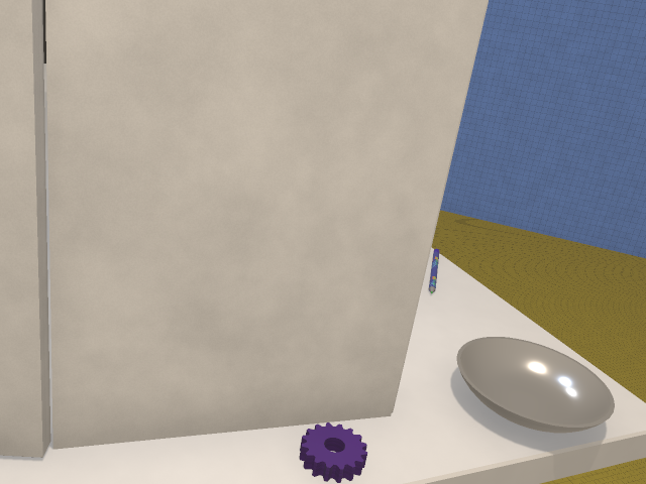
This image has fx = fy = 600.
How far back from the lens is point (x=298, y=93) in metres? 0.327 meters.
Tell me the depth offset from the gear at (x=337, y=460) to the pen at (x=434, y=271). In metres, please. 0.322 meters.
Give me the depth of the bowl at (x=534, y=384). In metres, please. 0.508 meters.
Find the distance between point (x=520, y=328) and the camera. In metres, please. 0.613 meters.
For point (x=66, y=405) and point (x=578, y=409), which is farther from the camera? Point (x=578, y=409).
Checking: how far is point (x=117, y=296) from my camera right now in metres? 0.340 meters.
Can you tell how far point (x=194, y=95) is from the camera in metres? 0.310 meters.
